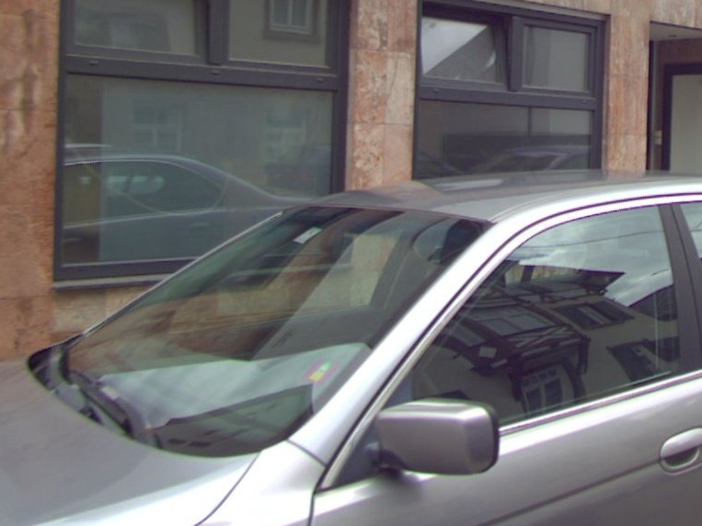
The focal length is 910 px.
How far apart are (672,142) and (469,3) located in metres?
3.16

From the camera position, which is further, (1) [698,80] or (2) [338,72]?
(1) [698,80]

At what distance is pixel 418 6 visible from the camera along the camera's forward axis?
5.84m

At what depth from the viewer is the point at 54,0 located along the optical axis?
16.0ft

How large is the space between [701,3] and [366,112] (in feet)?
10.9

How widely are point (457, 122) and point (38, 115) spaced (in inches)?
102

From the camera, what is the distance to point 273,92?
565 centimetres

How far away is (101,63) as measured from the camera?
5.13 meters

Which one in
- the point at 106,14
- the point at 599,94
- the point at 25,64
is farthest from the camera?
the point at 599,94

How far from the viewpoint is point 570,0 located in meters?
6.42

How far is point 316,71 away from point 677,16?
3215 mm

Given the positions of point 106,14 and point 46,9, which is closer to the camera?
point 46,9

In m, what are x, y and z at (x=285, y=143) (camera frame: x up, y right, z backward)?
(0.72, -0.39, -5.83)

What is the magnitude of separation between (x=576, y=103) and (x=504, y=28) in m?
0.81

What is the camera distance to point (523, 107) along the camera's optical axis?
650 cm

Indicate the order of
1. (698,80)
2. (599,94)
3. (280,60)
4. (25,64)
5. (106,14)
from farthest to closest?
(698,80)
(599,94)
(280,60)
(106,14)
(25,64)

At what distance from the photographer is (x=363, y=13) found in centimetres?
566

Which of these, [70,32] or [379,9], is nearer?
[70,32]

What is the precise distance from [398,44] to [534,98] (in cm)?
124

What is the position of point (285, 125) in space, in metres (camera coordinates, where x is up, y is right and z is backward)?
(0.82, -0.39, -5.81)

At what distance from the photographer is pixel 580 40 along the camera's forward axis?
6.74 m

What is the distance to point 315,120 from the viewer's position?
19.1 feet

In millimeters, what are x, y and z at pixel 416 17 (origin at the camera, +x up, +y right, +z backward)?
(1535, 420, -5899)
